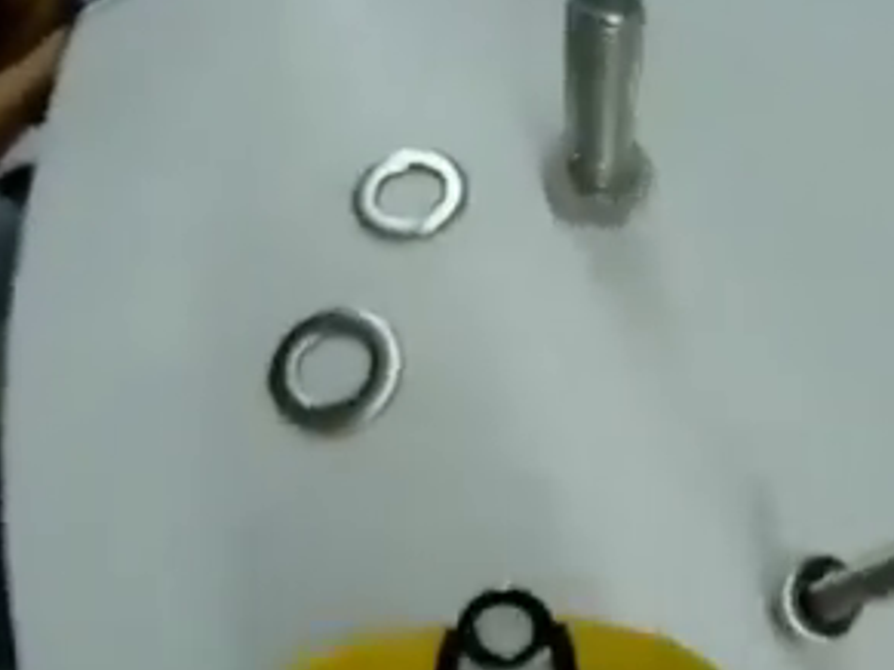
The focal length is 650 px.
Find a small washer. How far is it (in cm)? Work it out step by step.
Location: (391, 225)
Endpoints: (354, 193), (465, 193)
Size in the image = 465 - 354 = 111 px
Actual size: about 3.5 cm
Distance = focal length * actual size / size in the image = 650 * 3.5 / 111 = 20.5 cm
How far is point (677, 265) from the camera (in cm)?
17.6
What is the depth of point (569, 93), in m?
0.157
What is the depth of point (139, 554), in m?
0.150
